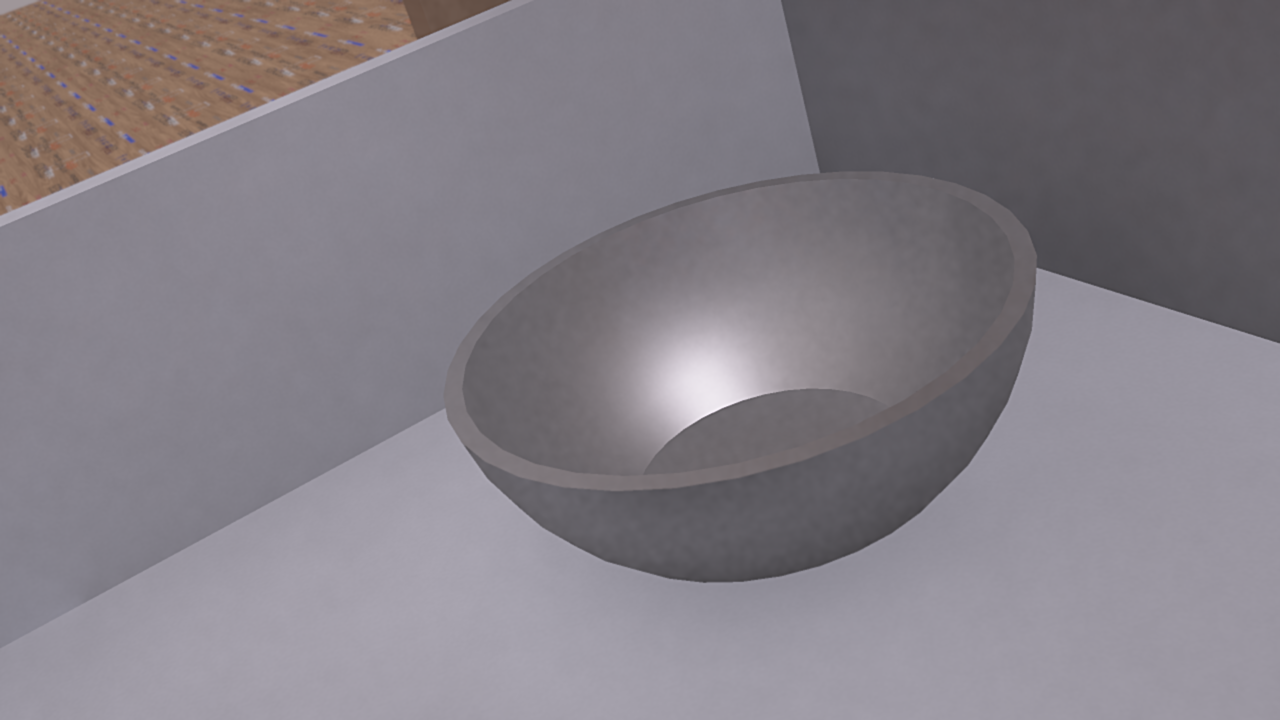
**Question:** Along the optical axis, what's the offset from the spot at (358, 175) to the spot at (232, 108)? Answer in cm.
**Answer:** 140.1 cm

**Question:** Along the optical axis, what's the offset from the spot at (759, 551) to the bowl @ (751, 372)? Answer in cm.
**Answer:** 6.5 cm

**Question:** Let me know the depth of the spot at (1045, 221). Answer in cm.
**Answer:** 22.9 cm

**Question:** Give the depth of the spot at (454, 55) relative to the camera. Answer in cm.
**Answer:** 23.5 cm

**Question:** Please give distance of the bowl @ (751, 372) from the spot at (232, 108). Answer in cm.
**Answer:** 156.2 cm

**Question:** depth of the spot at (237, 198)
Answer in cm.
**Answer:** 22.3 cm

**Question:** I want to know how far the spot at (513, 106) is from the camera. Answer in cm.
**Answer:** 24.4 cm

